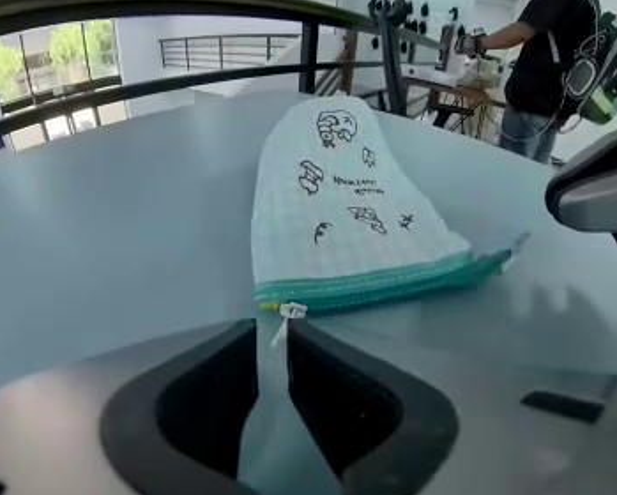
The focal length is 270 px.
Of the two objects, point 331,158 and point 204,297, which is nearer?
point 204,297

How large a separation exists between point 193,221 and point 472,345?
0.21 meters

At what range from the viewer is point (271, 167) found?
0.601ft

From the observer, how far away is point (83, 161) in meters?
0.26

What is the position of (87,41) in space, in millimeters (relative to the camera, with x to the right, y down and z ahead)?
(-4682, -4184, 3437)

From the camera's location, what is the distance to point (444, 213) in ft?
0.79

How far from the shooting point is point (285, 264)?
14.7 cm

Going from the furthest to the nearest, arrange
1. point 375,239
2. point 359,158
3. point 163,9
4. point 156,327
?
point 163,9 → point 359,158 → point 375,239 → point 156,327

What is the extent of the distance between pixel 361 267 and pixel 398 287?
24 mm

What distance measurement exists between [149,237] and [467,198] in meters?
0.30

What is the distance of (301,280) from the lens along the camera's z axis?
0.14 m

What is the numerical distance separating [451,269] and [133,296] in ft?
0.63

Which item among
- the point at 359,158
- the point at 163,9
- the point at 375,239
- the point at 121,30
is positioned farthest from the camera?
the point at 121,30

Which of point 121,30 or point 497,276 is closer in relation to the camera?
point 497,276

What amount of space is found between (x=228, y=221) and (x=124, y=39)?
7248 millimetres

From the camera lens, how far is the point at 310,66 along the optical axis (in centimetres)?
87.0

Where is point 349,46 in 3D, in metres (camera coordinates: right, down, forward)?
(0.619, -2.656, 2.958)

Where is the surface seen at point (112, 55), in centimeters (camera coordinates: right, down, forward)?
(-444.5, -419.9, 407.9)

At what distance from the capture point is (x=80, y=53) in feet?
11.48

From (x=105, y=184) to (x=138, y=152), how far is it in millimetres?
82

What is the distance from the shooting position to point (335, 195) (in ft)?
0.59

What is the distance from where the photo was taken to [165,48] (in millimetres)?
4850

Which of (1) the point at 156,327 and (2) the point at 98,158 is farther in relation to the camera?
(2) the point at 98,158
